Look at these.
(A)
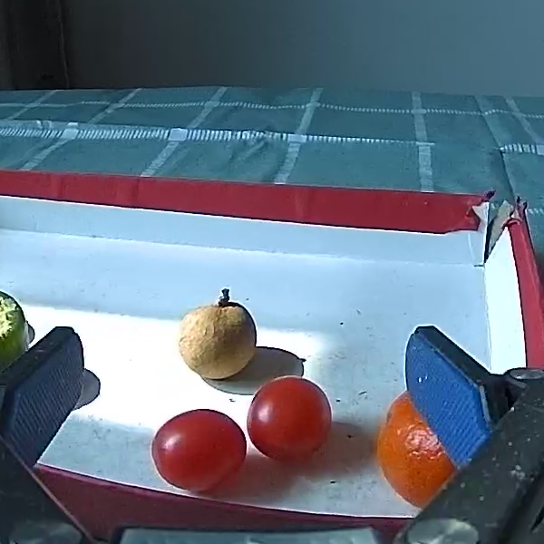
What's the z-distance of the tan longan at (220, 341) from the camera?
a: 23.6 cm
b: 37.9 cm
a
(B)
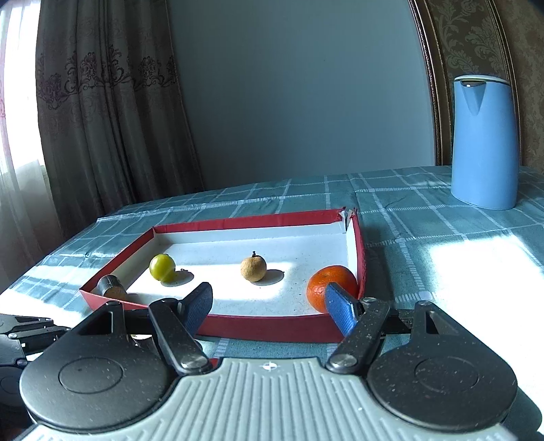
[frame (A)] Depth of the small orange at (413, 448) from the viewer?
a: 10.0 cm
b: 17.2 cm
b
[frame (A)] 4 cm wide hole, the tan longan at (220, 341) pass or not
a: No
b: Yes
b
